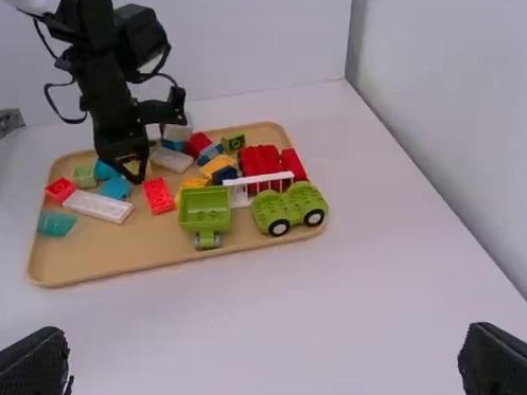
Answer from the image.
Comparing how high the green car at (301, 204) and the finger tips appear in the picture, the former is higher.
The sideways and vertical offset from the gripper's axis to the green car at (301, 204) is 46mm to the right and 173mm down.
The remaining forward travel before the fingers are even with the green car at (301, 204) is 412mm.
